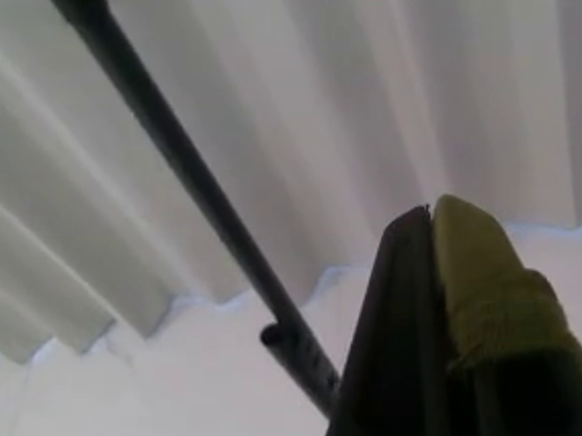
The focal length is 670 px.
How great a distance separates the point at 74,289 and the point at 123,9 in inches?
29.86

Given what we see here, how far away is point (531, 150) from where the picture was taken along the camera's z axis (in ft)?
4.054

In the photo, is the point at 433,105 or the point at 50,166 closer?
the point at 433,105

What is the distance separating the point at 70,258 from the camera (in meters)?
1.424

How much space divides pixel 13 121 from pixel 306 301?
0.692m

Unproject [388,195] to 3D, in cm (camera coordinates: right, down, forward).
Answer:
(20.2, -4.4, 132.2)

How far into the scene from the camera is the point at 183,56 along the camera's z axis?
109.7 cm

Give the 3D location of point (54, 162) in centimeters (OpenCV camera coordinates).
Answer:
(-43.1, -10.1, 130.0)

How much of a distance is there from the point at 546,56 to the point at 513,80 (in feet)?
0.264

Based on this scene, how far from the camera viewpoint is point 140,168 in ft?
4.184

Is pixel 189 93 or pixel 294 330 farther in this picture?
pixel 189 93

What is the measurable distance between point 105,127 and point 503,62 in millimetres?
690

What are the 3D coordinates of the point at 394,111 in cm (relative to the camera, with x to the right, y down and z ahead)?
(19.1, -19.0, 118.2)

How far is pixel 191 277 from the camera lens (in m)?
1.525

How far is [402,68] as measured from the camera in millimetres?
1074

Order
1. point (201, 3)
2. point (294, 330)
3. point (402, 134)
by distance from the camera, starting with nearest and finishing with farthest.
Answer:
point (294, 330) → point (201, 3) → point (402, 134)

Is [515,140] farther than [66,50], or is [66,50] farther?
[515,140]

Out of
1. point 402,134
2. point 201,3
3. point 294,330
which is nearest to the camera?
point 294,330

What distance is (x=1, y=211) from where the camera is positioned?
1.295 meters

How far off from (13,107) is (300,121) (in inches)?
19.09

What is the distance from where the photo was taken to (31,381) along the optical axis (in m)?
1.667

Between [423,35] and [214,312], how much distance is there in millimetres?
863

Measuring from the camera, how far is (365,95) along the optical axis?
1153 mm
